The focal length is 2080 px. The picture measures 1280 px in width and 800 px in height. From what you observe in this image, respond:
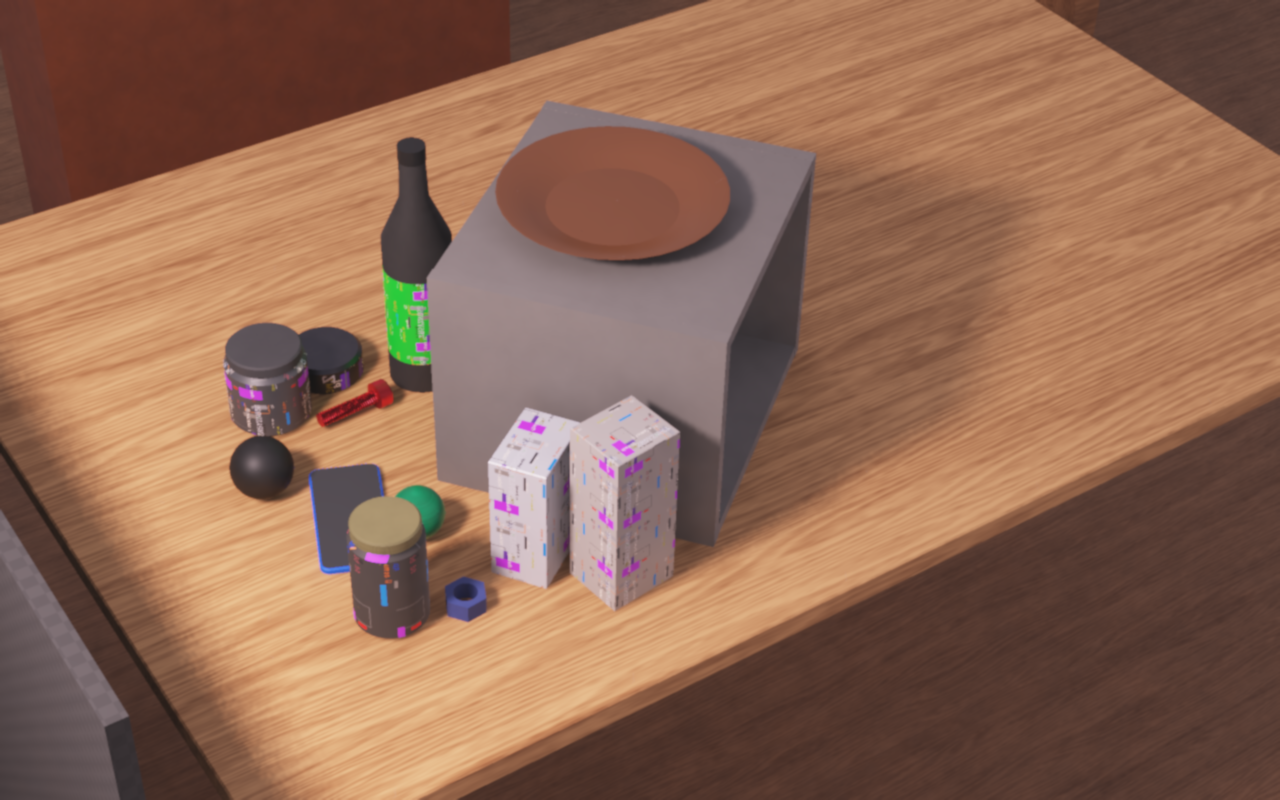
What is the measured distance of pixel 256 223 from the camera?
2.541 meters

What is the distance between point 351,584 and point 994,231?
0.990 metres

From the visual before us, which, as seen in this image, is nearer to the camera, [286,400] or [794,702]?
[286,400]

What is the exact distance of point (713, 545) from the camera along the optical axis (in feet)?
6.975

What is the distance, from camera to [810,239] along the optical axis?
2.543 m

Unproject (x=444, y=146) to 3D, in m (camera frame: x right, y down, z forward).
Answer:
(-0.252, -0.327, 2.680)

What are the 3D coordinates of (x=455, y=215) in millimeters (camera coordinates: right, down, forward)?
(-228, -228, 2564)

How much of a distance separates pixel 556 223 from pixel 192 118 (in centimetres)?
140.4

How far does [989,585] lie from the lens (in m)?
3.260

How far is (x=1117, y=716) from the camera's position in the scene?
305.9cm

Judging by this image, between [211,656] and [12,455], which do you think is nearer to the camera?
[211,656]

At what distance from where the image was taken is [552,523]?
203.7 centimetres

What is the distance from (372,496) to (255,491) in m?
0.120

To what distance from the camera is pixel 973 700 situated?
10.092ft

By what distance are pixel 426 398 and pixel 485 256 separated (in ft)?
0.964

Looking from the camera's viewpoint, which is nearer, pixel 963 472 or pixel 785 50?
pixel 963 472

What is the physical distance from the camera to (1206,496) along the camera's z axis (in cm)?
343.0

